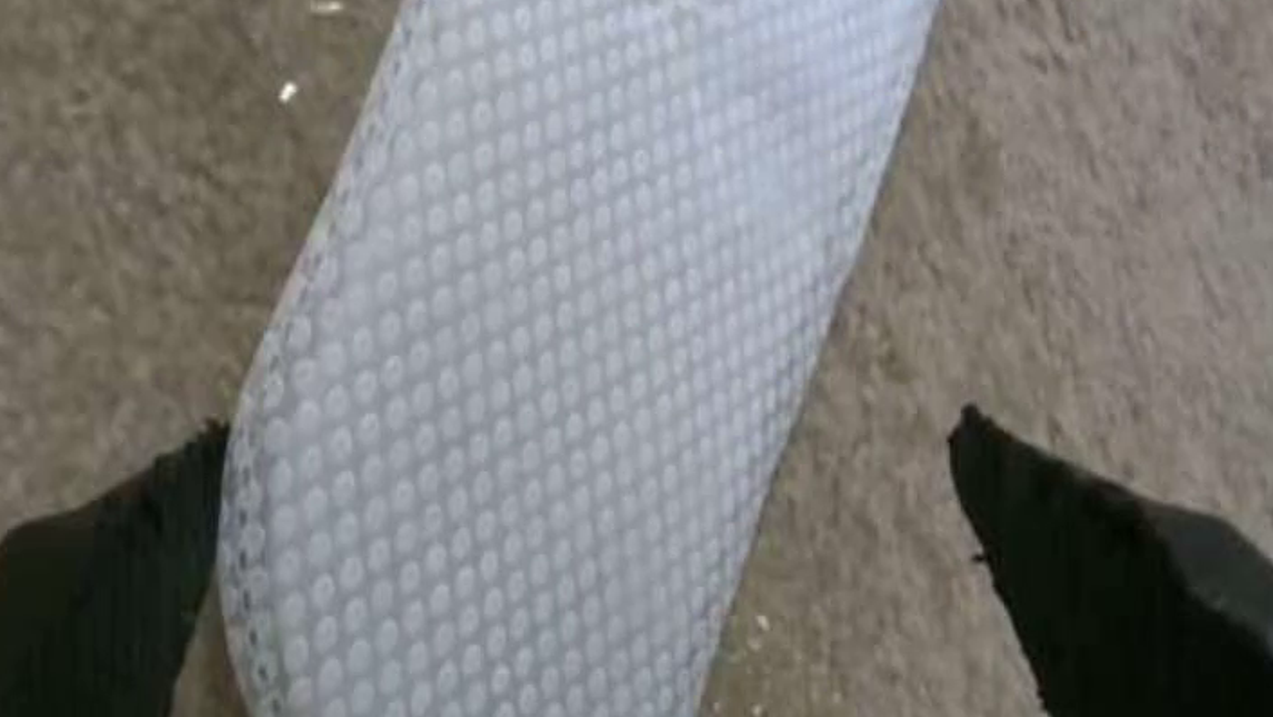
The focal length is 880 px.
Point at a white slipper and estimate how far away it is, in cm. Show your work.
Position in the image: (600, 349)
Edges: (320, 210), (809, 381)
Size in the image = √((809 - 320)² + (381 - 210)²) = 518 px
Actual size ≈ 8.5 cm
Distance = focal length × actual size / size in the image = 880 × 8.5 / 518 = 14.4 cm
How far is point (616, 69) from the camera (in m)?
0.14
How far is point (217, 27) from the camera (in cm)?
12.4
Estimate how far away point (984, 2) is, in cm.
20.1
